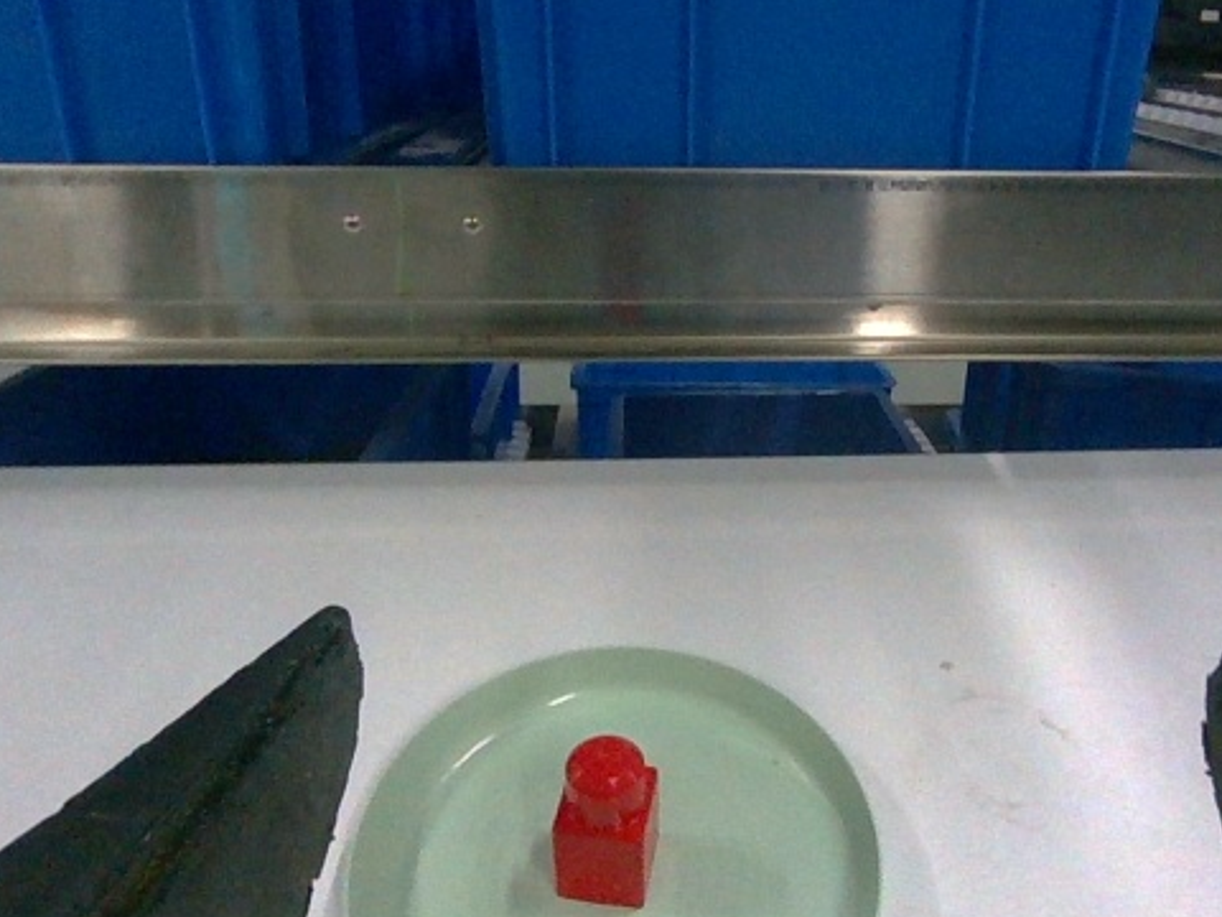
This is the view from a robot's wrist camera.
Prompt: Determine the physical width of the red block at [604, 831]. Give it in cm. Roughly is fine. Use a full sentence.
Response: The real-world width of the red block at [604, 831] is close to 3 centimeters.

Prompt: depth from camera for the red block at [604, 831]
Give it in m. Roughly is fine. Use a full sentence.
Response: From where the picture was taken, the red block at [604, 831] is about 0.33 meters away.

